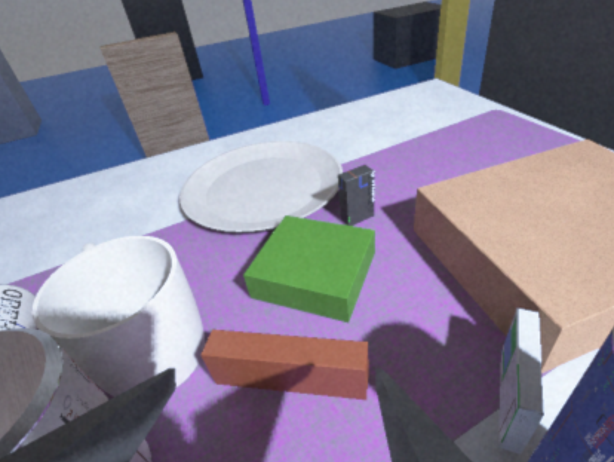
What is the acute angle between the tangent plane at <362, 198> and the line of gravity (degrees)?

0

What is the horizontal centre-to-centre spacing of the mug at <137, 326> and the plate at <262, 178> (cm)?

22

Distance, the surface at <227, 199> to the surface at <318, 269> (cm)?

18

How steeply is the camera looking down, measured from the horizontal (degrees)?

40

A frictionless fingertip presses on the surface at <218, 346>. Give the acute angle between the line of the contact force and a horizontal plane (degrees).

89

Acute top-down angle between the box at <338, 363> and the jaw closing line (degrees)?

9

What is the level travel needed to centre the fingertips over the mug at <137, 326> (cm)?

14

